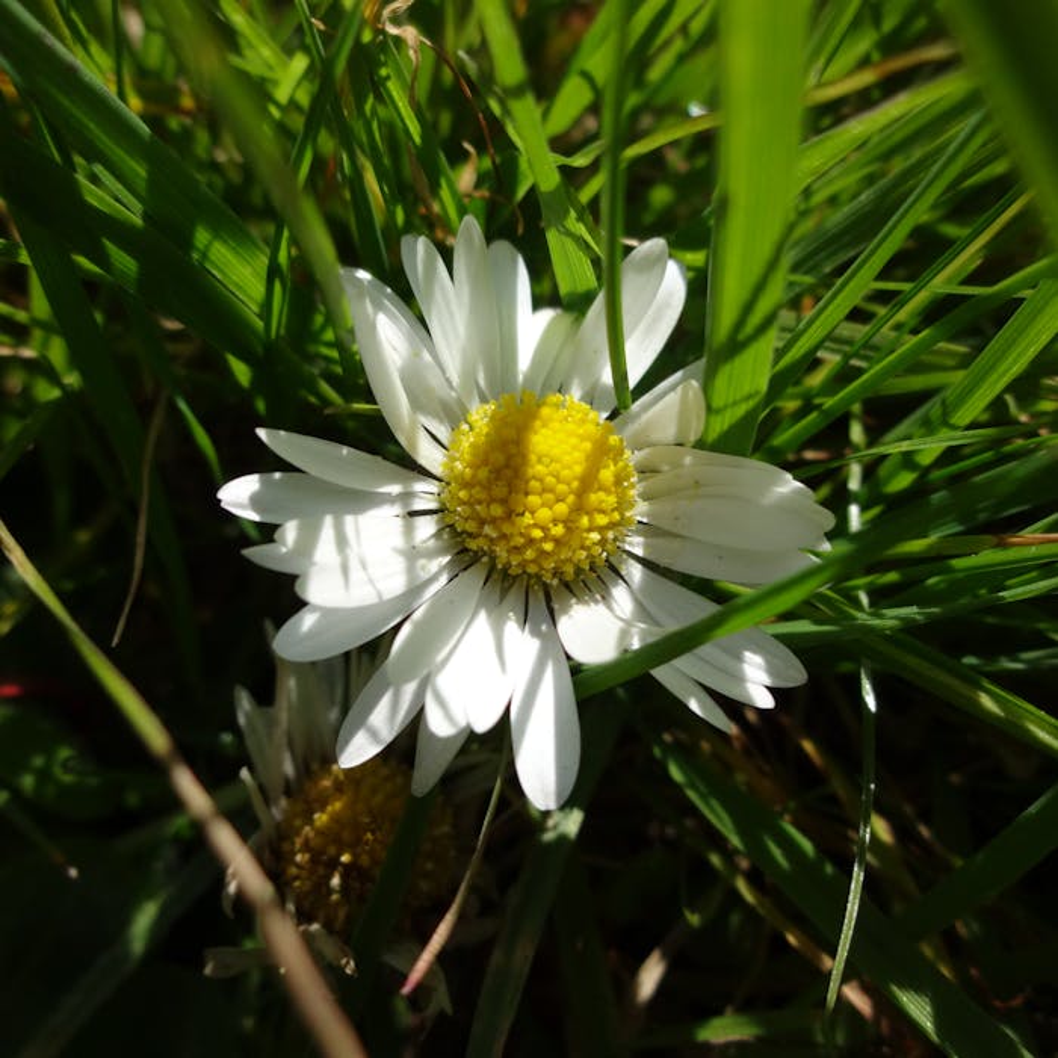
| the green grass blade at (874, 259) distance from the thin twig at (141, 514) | 0.031 m |
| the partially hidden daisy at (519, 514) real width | 0.024 m |
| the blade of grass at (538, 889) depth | 0.066 m |
